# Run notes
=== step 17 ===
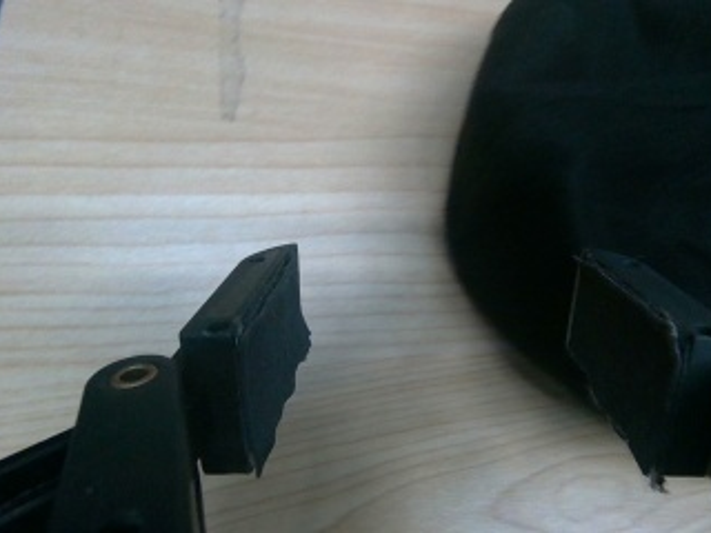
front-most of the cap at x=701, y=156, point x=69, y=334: Point x=69, y=334.
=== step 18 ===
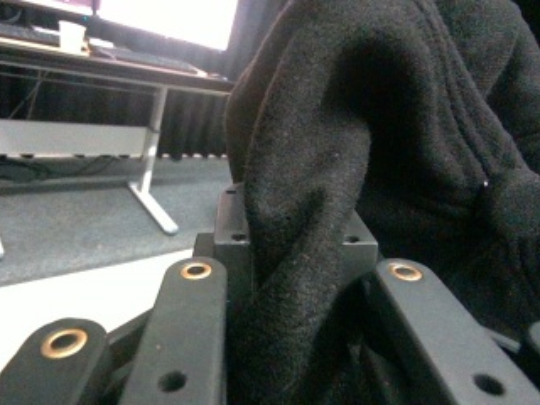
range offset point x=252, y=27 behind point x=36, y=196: 555 mm.
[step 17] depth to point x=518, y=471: 146 mm.
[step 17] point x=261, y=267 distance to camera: 94 mm.
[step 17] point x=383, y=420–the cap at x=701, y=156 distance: 159 mm.
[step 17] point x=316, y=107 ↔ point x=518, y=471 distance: 147 mm.
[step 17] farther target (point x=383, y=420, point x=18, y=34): Point x=18, y=34.
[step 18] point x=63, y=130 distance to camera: 1572 mm.
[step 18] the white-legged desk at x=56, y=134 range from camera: 1564 mm.
